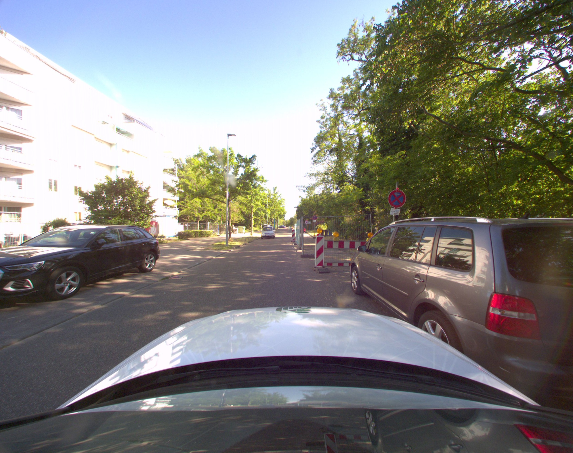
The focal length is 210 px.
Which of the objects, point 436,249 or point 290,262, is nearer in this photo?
point 436,249

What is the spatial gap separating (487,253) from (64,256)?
7.22 metres

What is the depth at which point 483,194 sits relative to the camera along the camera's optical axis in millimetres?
6427

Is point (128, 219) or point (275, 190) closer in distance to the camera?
point (128, 219)

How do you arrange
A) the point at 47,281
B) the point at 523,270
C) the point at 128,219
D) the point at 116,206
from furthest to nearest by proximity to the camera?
the point at 128,219 → the point at 116,206 → the point at 47,281 → the point at 523,270

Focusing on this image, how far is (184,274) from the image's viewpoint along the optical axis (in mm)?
7163

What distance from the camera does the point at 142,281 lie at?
20.6 ft

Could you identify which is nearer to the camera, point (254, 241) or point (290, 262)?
point (290, 262)

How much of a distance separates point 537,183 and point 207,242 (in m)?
19.9

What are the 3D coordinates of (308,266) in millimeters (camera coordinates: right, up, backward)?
(689, -1522, -8004)

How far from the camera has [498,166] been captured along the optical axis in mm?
6942

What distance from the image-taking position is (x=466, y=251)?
2.00 m

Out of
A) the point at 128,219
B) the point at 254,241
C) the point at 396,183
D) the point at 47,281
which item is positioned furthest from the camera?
the point at 254,241

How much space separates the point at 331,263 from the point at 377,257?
4.02m

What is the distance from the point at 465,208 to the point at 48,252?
10937 mm

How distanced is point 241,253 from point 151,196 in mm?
9757

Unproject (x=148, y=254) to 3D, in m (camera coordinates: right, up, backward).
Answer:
(-4.85, -0.97, -7.33)

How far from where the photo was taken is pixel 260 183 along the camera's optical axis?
3427 cm

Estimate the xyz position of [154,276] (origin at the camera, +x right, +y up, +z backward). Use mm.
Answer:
(-4293, -1596, -6766)

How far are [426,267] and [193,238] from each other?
25502 millimetres

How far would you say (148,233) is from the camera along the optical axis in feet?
24.8

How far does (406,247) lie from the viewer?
3.03 m

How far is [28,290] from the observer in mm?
4145
